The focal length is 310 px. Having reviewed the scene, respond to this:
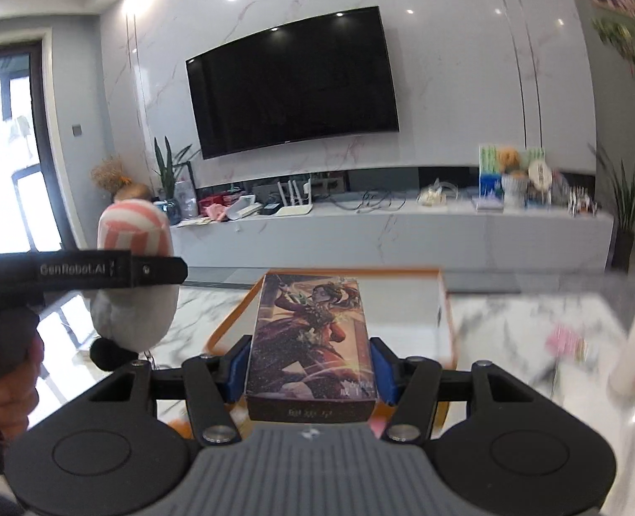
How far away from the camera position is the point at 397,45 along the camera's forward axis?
138.8 centimetres

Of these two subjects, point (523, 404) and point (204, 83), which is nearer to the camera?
point (523, 404)

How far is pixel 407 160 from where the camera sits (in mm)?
1655

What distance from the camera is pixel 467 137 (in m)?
1.478

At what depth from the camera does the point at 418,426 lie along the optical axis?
2.30 inches

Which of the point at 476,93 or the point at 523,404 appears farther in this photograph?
the point at 476,93

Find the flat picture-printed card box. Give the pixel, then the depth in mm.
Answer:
(312, 342), 123 mm

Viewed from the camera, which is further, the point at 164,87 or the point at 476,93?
the point at 164,87

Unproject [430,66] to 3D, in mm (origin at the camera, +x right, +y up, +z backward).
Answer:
(612, 1052, -1382)

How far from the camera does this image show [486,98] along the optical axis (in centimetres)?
134.5

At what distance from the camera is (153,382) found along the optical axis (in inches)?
3.12

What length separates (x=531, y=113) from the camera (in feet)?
4.188

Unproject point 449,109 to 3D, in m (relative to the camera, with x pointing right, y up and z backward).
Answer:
(0.715, 0.818, -1.453)

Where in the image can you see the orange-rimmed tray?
(443, 296)

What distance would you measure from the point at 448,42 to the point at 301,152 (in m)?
1.110

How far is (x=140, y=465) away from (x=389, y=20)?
1.932 m

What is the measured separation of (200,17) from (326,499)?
2464 mm

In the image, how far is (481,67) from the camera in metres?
1.281

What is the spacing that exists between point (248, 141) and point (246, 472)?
6.429ft
